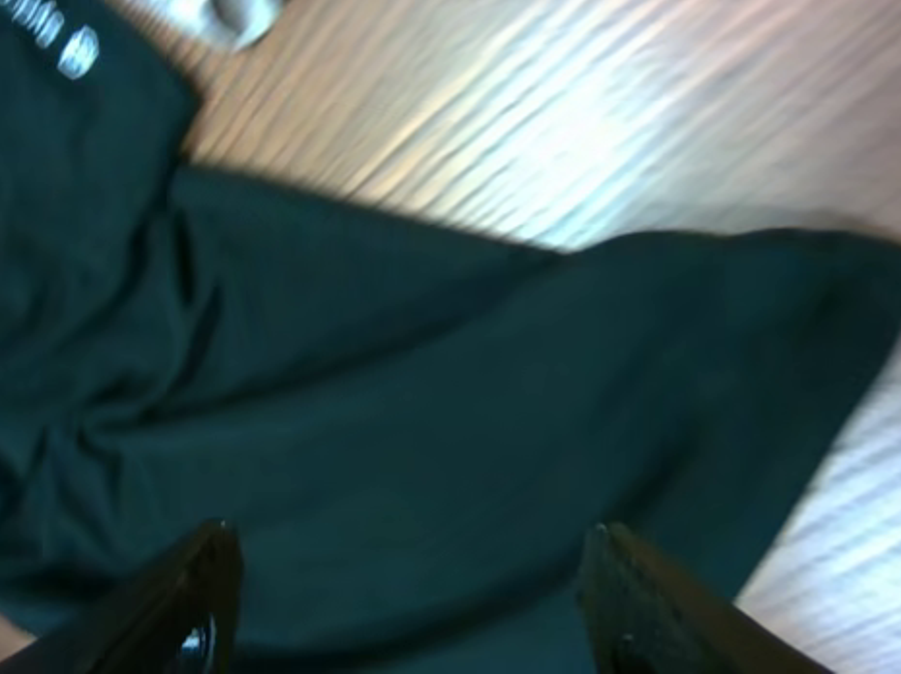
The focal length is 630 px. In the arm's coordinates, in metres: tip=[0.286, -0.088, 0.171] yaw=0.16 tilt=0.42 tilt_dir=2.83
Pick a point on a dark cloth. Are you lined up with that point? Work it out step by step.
Dark cloth: at (196, 345)
Where the gripper would land: (576, 312)
Gap right in the image ~ -0.199 m
Gap up in the image ~ -0.038 m
Image right, in the arm's axes = (cos(yaw), sin(yaw)) = (cos(0.16), sin(0.16)) = (0.987, 0.159)
Image up, in the arm's axes = (-sin(yaw), cos(yaw)) = (-0.159, 0.987)
Move = gap right * image right + gap up * image up = -0.199 * (0.987, 0.159) + (-0.038) * (-0.159, 0.987) = (-0.190, -0.069) m
Goal = tip + move = (0.286, -0.088) + (-0.190, -0.069) = (0.096, -0.157) m
Distance to move = sqrt((-0.190)**2 + (-0.069)**2) = 0.202 m
Lined up (within 0.02 m)? 0.202 >= 0.02, so no
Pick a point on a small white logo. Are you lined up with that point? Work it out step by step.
Small white logo: at (80, 53)
Where the gripper would land: (576, 312)
Gap right in the image ~ -0.260 m
Gap up in the image ~ 0.115 m
Image right, in the arm's axes = (cos(yaw), sin(yaw)) = (cos(0.16), sin(0.16)) = (0.987, 0.159)
Image up, in the arm's axes = (-sin(yaw), cos(yaw)) = (-0.159, 0.987)
Move = gap right * image right + gap up * image up = -0.260 * (0.987, 0.159) + 0.115 * (-0.159, 0.987) = (-0.275, 0.072) m
Goal = tip + move = (0.286, -0.088) + (-0.275, 0.072) = (0.011, -0.016) m
Distance to move = sqrt((-0.275)**2 + 0.072**2) = 0.284 m
Lined up (within 0.02 m)? 0.284 >= 0.02, so no
